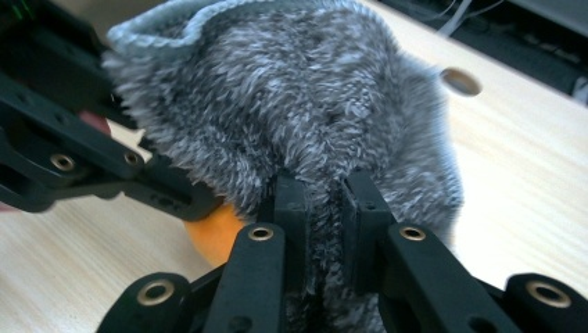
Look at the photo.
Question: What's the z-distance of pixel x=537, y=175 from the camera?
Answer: 29.4 centimeters

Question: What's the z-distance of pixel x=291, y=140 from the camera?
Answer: 9.1 centimeters

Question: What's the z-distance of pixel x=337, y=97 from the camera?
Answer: 10.3 centimeters

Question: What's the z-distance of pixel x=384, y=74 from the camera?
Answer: 12.1 centimeters

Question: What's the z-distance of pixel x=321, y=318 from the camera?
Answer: 9.0 centimeters

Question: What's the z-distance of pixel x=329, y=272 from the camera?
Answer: 8.9 centimeters

